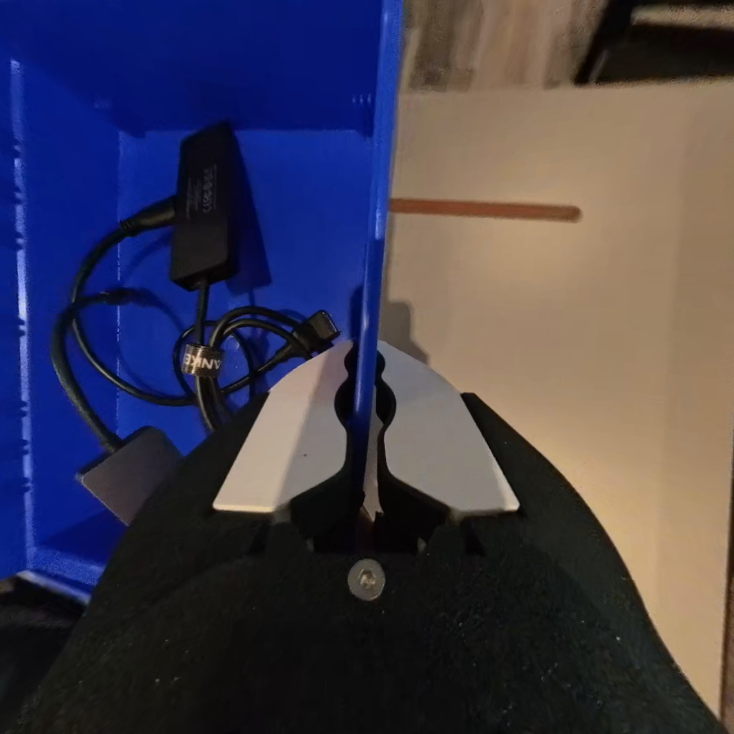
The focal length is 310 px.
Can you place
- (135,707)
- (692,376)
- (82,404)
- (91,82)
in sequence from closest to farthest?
(135,707) < (82,404) < (91,82) < (692,376)

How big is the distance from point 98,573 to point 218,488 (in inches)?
7.23

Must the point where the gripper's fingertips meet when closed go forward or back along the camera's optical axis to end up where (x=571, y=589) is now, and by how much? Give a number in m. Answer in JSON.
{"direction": "back", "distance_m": 0.092}

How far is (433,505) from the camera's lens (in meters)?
0.06

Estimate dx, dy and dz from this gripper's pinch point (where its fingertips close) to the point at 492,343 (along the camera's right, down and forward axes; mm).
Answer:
(142, -16, 205)

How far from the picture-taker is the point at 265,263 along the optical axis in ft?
0.61

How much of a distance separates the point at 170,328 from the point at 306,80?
160 mm

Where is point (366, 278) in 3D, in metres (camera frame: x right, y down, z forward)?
(0.000, -0.026, 0.089)

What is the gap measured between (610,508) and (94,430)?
40.6 cm

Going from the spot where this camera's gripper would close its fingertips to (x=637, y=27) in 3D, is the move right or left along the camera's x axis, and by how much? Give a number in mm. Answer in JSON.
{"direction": "right", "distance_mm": 548}

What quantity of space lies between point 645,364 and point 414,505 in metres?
0.37

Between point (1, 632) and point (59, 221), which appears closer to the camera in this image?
point (59, 221)

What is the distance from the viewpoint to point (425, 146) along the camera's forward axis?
0.41 meters

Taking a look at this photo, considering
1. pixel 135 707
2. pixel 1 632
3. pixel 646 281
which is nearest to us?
pixel 135 707

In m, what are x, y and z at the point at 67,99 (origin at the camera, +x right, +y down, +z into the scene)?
(-0.168, -0.151, 0.173)

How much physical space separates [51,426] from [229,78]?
220 millimetres

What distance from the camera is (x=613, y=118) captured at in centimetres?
36.0

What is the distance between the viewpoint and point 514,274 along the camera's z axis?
13.99 inches

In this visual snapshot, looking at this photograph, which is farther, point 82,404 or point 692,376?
point 692,376

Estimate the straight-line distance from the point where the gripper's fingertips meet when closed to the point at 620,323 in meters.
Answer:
0.32

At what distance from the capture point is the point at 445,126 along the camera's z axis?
406 mm

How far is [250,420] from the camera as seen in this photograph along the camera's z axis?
0.275 feet

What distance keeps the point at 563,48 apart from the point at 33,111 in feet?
5.57

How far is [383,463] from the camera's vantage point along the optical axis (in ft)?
0.24

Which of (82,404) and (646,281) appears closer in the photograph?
(82,404)

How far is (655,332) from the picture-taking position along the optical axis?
31.5 cm

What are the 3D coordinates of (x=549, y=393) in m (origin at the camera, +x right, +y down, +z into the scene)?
(0.193, 0.028, 0.327)
